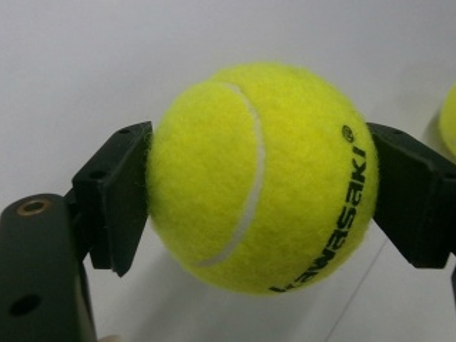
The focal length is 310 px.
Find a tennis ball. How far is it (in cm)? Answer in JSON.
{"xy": [262, 166], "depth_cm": 5.8}
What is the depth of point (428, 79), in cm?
21.9
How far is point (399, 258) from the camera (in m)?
0.16
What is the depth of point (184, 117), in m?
0.07
